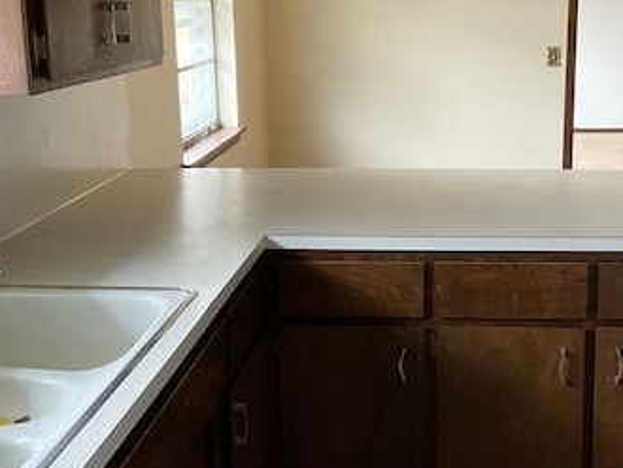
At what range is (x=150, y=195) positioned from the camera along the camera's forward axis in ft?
9.21

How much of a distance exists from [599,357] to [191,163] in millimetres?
2069

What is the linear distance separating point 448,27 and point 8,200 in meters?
3.52

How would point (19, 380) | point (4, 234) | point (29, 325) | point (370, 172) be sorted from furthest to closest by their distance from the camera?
point (370, 172) → point (4, 234) → point (29, 325) → point (19, 380)

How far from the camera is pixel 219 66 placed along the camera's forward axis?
481 centimetres

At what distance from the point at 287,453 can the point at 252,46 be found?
3074 mm

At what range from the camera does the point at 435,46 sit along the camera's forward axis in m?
5.48

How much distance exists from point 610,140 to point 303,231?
775cm

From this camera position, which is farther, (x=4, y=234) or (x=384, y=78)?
(x=384, y=78)

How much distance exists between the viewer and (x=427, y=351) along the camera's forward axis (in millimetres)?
2403

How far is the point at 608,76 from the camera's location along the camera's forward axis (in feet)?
32.5

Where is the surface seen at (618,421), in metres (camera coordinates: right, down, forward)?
(0.73, 0.45, 2.39)

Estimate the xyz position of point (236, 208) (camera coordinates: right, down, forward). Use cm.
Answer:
(-19, -6, 262)

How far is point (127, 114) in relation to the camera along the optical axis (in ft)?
10.5

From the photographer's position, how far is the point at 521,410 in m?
2.41

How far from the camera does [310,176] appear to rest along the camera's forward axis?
2992 millimetres

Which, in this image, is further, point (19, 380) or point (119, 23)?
point (119, 23)

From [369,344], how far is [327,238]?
0.29 m

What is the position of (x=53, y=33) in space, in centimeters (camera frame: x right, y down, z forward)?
(-45, -35, 184)

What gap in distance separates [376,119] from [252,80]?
0.79 metres

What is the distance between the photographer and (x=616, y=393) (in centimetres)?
237

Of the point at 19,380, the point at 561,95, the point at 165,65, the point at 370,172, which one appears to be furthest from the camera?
the point at 561,95

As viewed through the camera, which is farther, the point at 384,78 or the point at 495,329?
the point at 384,78
